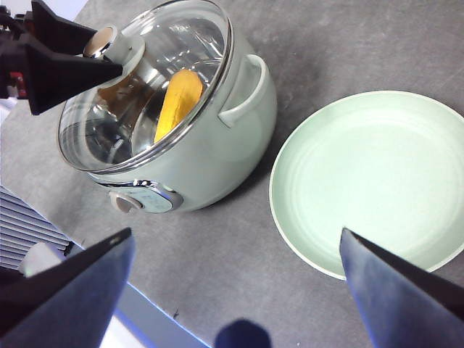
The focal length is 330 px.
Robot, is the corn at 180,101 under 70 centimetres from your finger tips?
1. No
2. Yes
2
